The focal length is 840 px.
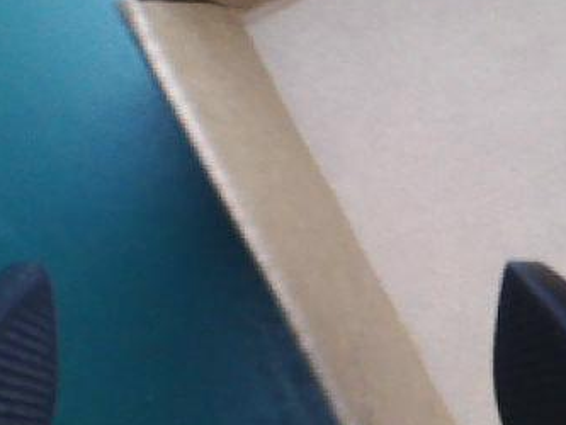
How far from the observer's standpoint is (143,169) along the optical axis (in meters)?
0.260

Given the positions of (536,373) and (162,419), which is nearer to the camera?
(536,373)

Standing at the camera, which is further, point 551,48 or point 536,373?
point 551,48

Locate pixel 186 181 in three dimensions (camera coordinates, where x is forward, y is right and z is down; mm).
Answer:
(260, -30, -10)

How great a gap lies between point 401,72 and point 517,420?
0.523 ft

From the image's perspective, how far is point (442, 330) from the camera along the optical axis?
264 mm

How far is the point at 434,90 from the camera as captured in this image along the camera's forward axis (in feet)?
0.849

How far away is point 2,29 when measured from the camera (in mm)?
254

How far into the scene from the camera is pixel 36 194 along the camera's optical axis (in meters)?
0.259

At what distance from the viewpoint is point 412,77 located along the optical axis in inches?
10.17

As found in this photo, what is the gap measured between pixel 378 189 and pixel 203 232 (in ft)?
0.182

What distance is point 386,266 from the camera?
262 millimetres

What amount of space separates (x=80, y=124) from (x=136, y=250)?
4.2 cm

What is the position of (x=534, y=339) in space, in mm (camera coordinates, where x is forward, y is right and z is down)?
(107, 31, 15)

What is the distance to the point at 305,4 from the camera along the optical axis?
25.5cm

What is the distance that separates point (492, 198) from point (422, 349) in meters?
0.051

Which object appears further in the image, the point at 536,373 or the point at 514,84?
the point at 514,84

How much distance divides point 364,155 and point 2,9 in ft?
0.396

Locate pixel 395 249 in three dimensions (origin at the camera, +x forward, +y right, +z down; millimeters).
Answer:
(261, 34, 11)

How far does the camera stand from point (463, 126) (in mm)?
260

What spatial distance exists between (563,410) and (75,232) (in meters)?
0.187
